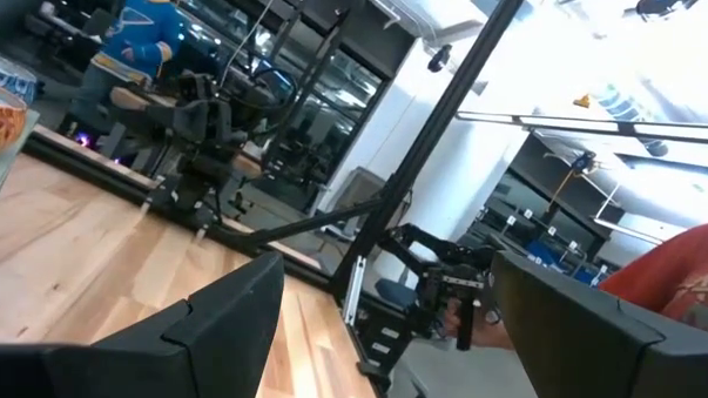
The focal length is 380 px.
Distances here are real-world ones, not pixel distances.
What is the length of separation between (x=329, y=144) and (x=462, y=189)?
5.173 ft

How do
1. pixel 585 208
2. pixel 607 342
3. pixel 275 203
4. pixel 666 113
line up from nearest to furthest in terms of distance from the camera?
pixel 607 342
pixel 666 113
pixel 275 203
pixel 585 208

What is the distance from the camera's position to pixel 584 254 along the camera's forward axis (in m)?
4.55

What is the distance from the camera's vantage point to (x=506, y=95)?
3.78 meters

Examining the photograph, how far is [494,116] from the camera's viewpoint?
3805mm

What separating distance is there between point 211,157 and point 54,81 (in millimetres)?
4520

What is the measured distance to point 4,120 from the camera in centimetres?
23.4

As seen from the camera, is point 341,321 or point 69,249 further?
point 341,321

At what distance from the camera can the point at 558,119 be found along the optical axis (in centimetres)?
323.4

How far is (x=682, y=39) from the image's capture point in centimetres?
239.1

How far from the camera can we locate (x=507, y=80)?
3.66 meters

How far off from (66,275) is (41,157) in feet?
1.15

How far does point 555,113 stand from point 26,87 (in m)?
3.76

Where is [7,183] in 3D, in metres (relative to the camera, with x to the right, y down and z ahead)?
(-0.477, -0.021, 0.520)

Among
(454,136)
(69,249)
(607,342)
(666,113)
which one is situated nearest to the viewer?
(607,342)

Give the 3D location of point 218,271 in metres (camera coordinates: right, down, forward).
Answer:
(-0.228, 0.123, 0.640)

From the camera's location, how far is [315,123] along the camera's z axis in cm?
442.8

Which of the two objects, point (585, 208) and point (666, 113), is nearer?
point (666, 113)

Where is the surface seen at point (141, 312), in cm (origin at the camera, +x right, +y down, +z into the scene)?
(-24.3, 13.0, 43.0)

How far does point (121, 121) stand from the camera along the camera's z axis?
563 millimetres

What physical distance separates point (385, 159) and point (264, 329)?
4256 mm

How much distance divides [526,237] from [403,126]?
78.56 inches

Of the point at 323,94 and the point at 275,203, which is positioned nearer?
the point at 275,203
